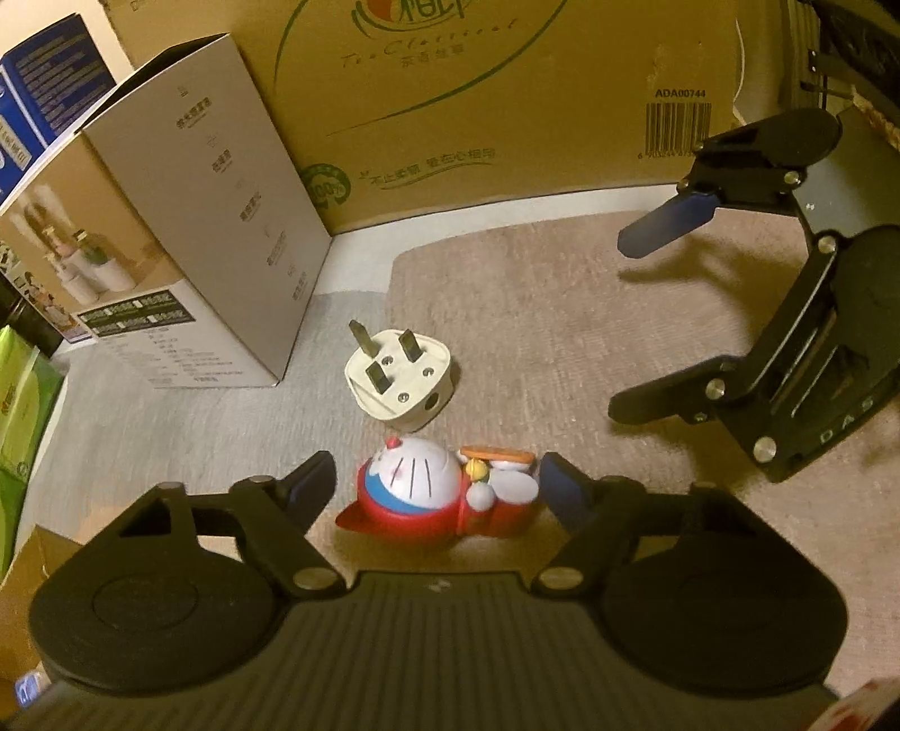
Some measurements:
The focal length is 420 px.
Q1. which direction does the tall white product box at (225, 225) need to be dragged to reach the white three-pin plug, right or left? Format: JSON
A1. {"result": "right"}

Q2. Is the white three-pin plug wider than a width of 4 cm? Format: JSON
A2. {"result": true}

Q3. In this photo, with respect to the big cardboard carton at (507, 102), does the tall white product box at (225, 225) appear left or right? Format: JSON
A3. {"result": "left"}

Q4. When the big cardboard carton at (507, 102) is moved to the tall white product box at (225, 225), is the motion up or down in the image? Format: JSON
A4. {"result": "down"}

Q5. Say whether the tall white product box at (225, 225) appears up or down from the white three-pin plug in the image. Format: JSON
A5. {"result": "up"}

